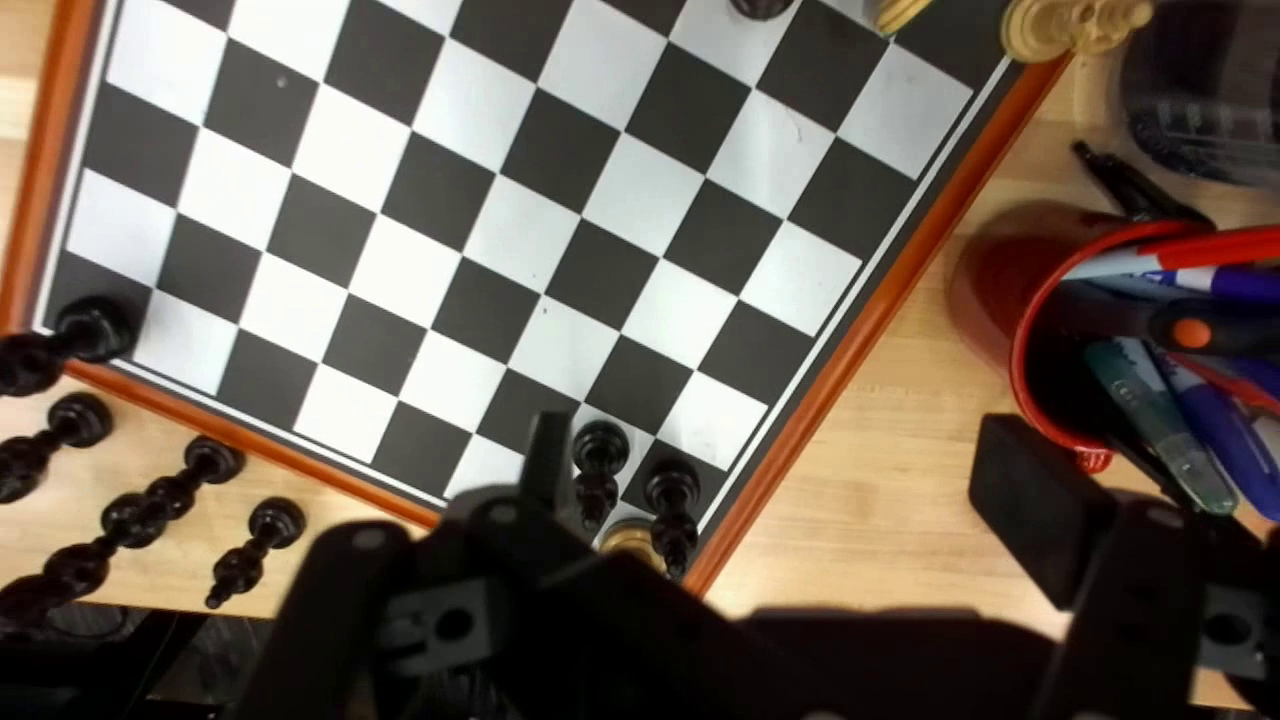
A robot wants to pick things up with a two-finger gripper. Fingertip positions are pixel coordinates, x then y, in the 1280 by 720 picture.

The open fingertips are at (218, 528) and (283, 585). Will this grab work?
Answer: Yes

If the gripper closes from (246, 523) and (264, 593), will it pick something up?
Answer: Yes

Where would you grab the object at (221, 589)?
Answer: [[218, 532], [276, 585]]

